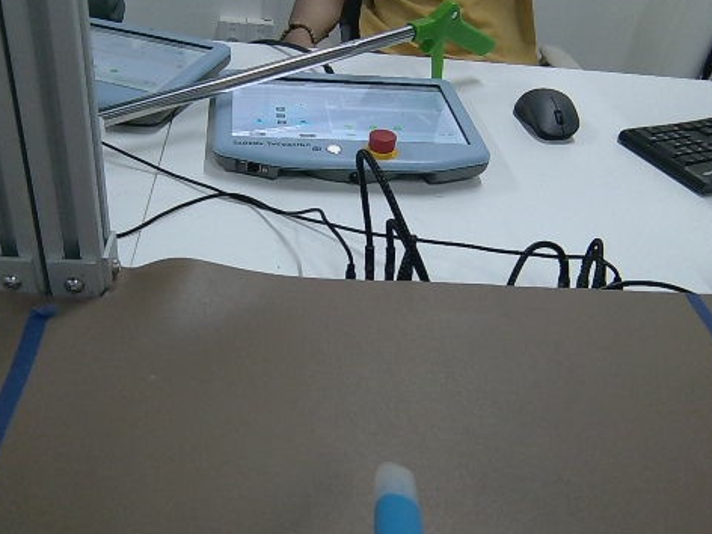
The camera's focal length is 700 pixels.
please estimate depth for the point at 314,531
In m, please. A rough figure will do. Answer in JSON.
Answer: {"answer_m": 0.29}
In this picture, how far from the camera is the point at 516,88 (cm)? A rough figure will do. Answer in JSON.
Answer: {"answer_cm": 102}
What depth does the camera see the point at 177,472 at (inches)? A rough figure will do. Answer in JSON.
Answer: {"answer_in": 12}
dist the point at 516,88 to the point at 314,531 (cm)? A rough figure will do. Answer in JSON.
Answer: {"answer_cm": 86}
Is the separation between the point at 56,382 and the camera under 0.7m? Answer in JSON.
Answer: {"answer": true}
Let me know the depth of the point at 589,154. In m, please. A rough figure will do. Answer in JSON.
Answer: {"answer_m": 0.87}
